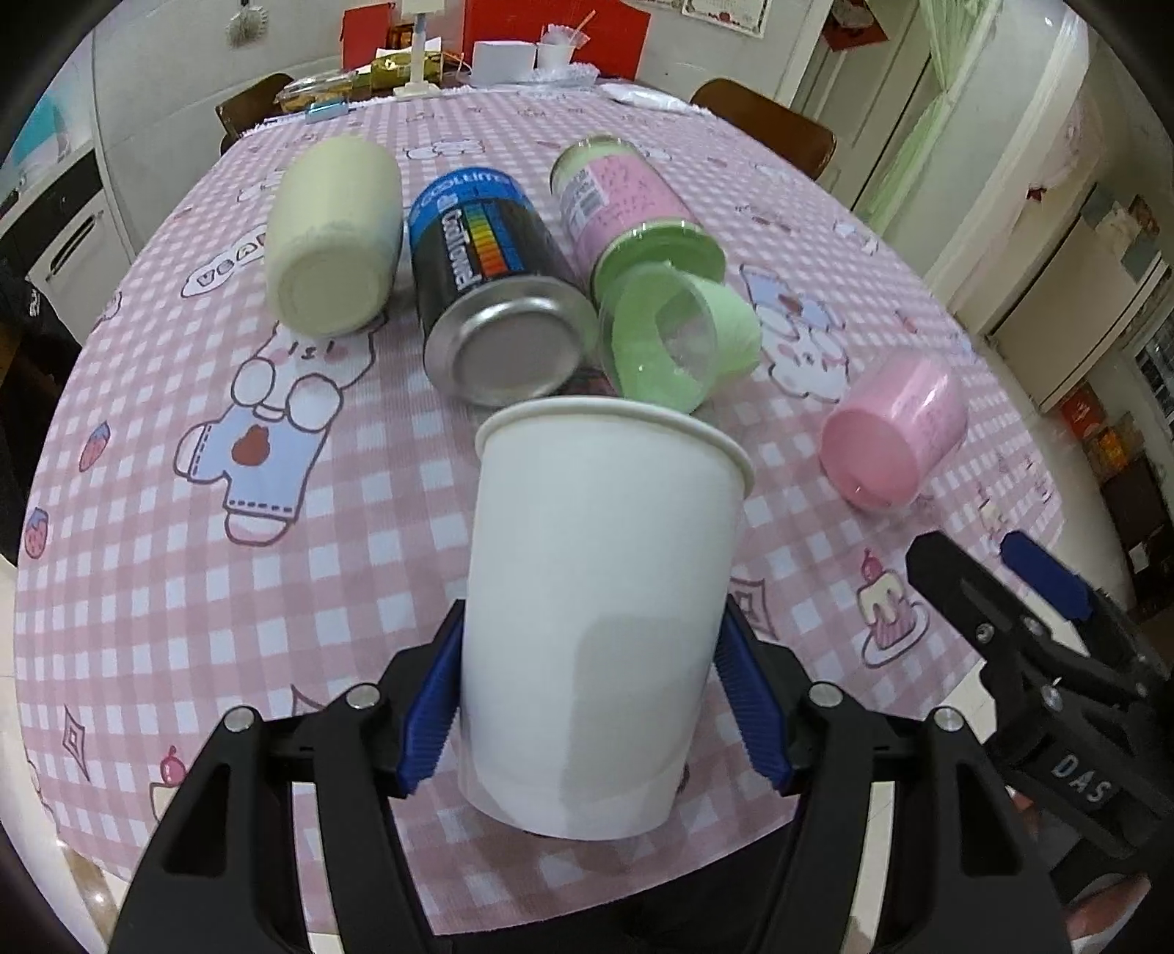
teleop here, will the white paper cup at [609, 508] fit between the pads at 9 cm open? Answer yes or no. yes
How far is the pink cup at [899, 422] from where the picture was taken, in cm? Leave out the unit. 15.1
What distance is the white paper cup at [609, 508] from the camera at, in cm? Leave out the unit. 8.3
